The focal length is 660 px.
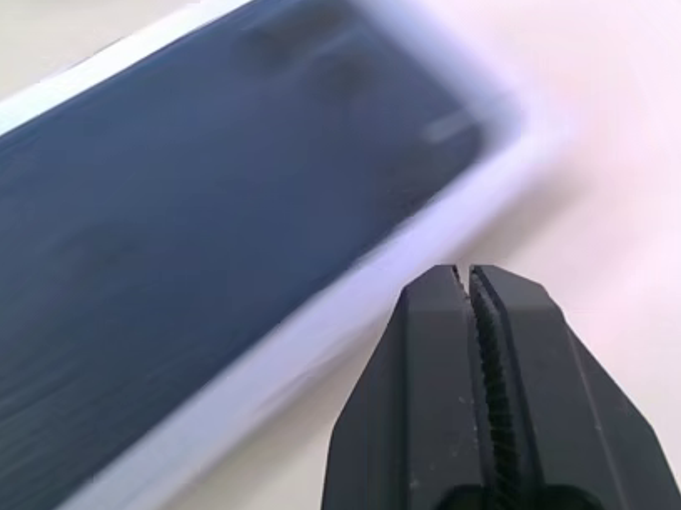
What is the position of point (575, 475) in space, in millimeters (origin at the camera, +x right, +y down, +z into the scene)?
(21, 20, 57)

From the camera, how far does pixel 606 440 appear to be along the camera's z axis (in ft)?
0.204

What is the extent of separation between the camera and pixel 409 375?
0.221ft

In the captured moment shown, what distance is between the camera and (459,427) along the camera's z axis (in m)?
0.062

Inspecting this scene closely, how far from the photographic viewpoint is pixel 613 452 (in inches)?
2.40

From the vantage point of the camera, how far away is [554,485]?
0.184ft

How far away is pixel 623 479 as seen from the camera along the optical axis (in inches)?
2.32

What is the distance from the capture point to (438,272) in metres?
0.091

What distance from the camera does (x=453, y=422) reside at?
0.062 meters

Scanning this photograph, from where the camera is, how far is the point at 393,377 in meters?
0.070
